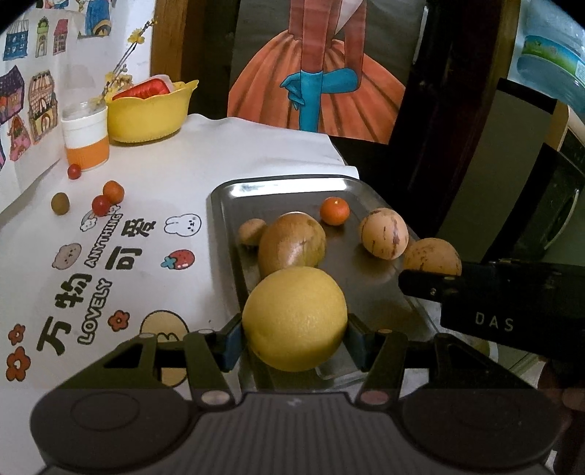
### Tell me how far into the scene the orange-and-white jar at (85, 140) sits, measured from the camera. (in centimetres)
29.9 cm

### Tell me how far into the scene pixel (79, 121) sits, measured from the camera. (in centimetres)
27.2 cm

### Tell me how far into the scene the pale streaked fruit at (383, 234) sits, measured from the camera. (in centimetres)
24.2 cm

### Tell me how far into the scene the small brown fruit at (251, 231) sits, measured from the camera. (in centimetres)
24.5 cm

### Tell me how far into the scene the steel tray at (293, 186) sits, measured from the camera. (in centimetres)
34.3 cm

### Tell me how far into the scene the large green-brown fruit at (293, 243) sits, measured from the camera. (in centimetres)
19.8 cm

